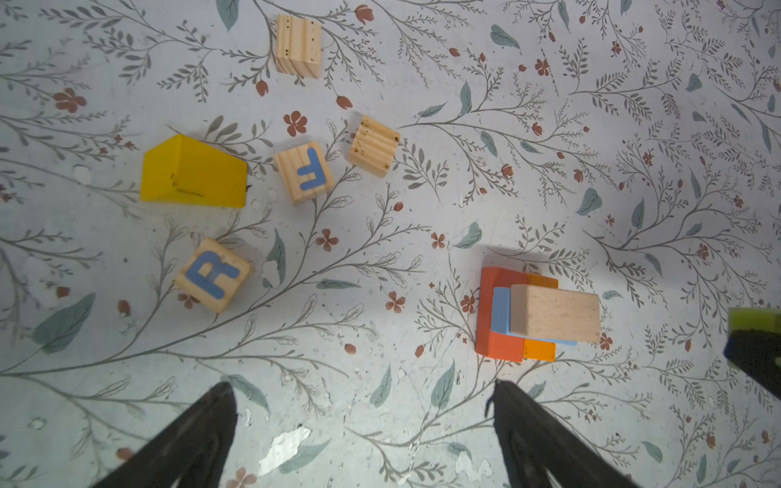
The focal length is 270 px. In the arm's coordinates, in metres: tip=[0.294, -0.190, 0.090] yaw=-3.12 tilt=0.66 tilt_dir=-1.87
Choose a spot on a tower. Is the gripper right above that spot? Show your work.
Tower: at (499, 334)
Going straight down, the gripper lands at: (332, 346)
Offset right in the image ≈ 0.114 m
Offset up in the image ≈ 0.005 m
Image right, in the arm's axes = (cos(yaw), sin(yaw)) = (cos(-3.12), sin(-3.12)) = (-1.000, -0.022)
Image up, in the arm's axes = (-sin(yaw), cos(yaw)) = (0.022, -1.000)
Move = offset right · image right + offset up · image up = 0.114 · (-1.000, -0.022) + 0.005 · (0.022, -1.000) = (-0.114, -0.008) m
New position = tip + move = (0.294, -0.190) + (-0.114, -0.008) = (0.180, -0.198) m
Distance to move = √((-0.114)² + (-0.008)²) = 0.114 m
Lined up (within 0.02 m)? 0.114 ≥ 0.02, so no
